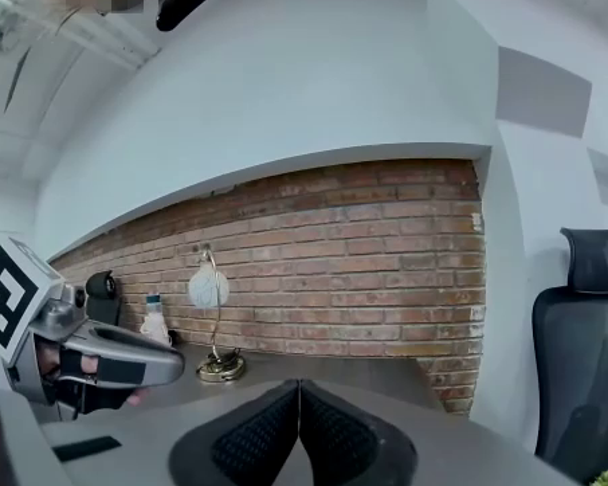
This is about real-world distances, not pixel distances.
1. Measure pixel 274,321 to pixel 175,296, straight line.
That's roughly 21.3 inches.
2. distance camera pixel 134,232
The depth is 39.6 inches.
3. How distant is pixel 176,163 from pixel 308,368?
Approximately 36.7 inches.
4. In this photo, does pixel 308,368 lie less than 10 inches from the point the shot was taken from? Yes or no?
No.
